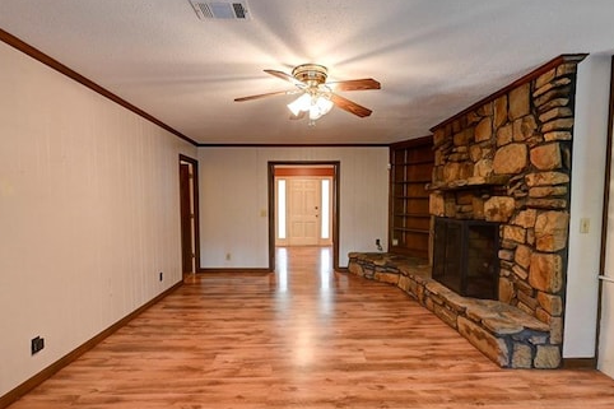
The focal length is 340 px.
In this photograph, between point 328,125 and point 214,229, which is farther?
point 214,229

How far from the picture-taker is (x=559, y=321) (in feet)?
8.35

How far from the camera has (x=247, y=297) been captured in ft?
14.6

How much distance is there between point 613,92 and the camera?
8.16ft

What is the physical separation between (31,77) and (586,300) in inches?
169

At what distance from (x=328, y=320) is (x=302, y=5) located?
288 centimetres

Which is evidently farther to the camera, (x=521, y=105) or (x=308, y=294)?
(x=308, y=294)

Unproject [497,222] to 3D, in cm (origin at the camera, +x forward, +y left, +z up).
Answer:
(327, -184, -18)

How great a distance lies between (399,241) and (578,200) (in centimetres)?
356

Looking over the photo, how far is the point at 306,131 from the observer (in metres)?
4.96

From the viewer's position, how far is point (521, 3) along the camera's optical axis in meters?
1.82

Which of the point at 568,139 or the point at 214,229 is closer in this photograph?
the point at 568,139

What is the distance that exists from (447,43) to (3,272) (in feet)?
10.3

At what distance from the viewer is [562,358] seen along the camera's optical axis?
100 inches

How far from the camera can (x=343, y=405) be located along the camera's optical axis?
2.06 meters

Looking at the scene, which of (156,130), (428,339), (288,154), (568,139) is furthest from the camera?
(288,154)

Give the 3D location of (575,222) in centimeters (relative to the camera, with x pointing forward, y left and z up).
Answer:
(254, -201, -14)

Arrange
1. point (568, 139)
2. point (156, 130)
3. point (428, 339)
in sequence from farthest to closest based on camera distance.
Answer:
point (156, 130), point (428, 339), point (568, 139)

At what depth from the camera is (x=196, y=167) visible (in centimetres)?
597

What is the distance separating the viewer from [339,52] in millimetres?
2356

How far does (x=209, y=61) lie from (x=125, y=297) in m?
2.50

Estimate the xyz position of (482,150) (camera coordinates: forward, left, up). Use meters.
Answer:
(3.54, -1.81, 0.54)

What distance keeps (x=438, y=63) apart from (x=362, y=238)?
13.0ft
